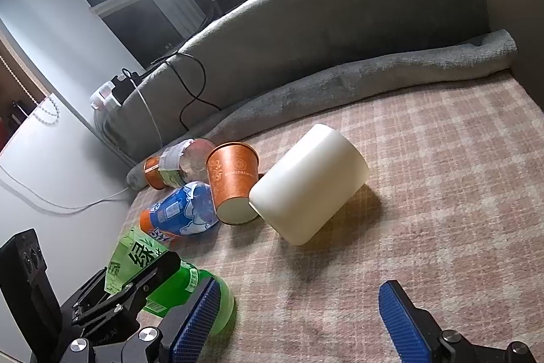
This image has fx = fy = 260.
Input: Starting above the orange cup located at (233, 161), does the gripper need to move right in the image to reach the white cup located at (322, 171)?
Output: yes
Input: After rotating the image 180 degrees, is the white cup located at (322, 171) on the left or right of the orange cup located at (233, 161)?
Output: left
